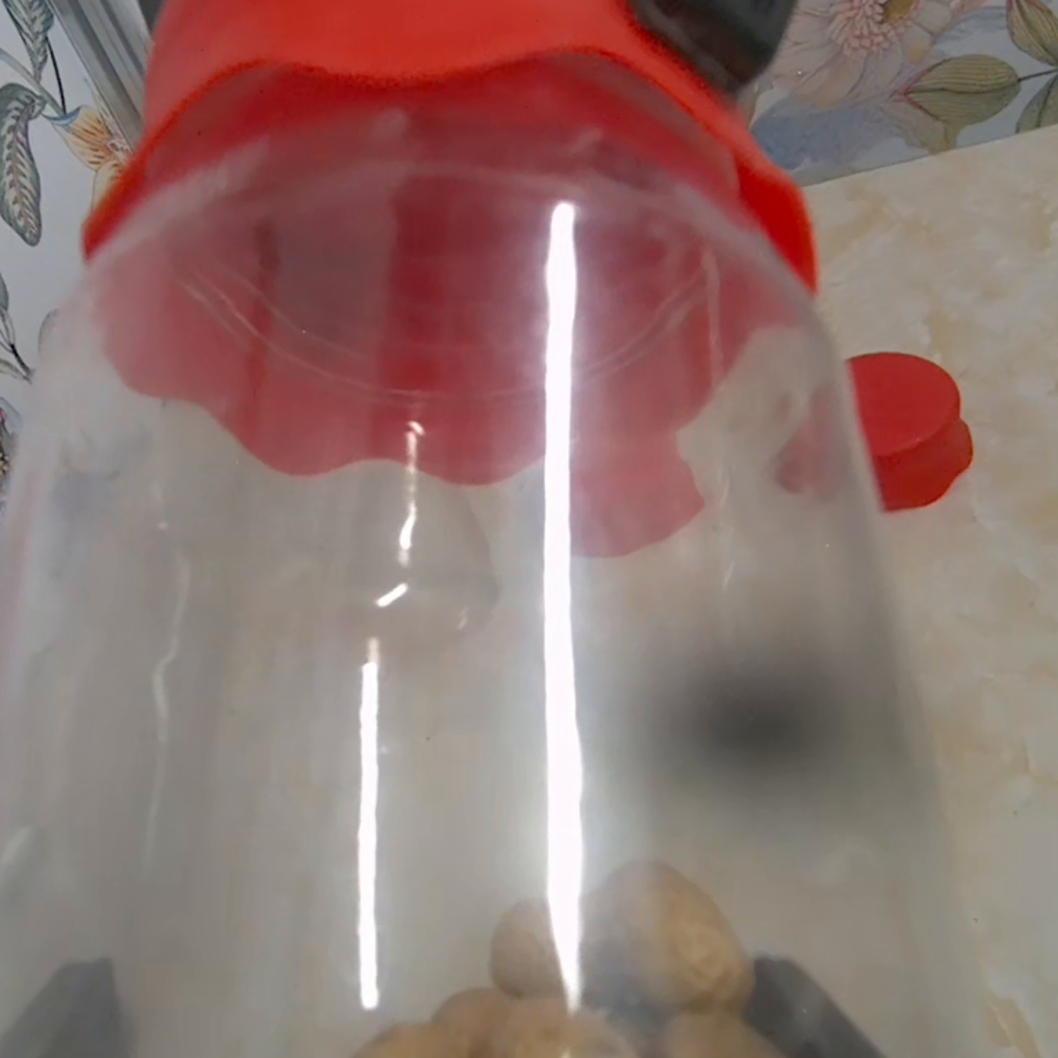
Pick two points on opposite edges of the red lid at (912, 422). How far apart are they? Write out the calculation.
Physical size ~ 6.4 cm
Opposite edges: (895, 353), (933, 501)
Size in the image = sqrt((933 - 895)**2 + (501 - 353)**2) = 153 px
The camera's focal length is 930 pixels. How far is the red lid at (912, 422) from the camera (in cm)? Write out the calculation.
Depth = focal length * physical size / size in the image = 930 * 6.4 / 153 = 38.9 cm
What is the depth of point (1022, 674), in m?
0.329
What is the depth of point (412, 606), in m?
0.050
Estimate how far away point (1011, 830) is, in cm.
29.5
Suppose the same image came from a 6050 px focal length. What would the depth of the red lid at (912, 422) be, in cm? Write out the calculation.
Depth = focal length * physical size / size in the image = 6050 * 6.4 / 153 = 253.1 cm
